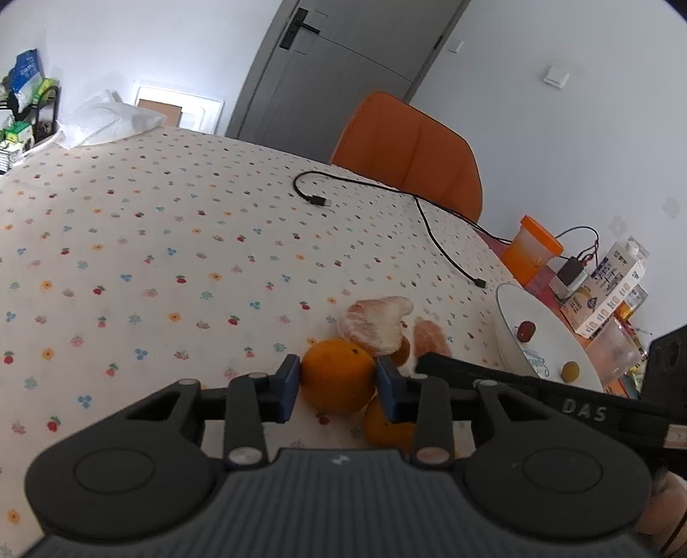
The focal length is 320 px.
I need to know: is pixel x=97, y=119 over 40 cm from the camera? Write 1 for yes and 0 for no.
0
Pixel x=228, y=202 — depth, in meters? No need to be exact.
Close to 0.28 m.
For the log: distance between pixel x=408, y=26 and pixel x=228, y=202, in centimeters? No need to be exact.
It comes to 169 cm.
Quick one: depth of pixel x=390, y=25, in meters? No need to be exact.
Depth: 1.23 m.
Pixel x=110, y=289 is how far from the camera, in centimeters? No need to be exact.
Somewhere near 16 cm.
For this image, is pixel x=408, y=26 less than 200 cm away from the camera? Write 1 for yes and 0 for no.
1
